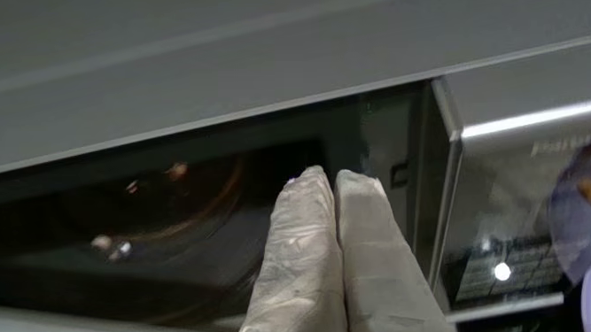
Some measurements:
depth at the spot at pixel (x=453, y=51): 22 cm
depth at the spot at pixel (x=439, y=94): 21 cm
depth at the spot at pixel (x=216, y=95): 22 cm
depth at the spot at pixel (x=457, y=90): 21 cm
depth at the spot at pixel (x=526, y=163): 22 cm
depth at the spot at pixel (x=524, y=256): 32 cm
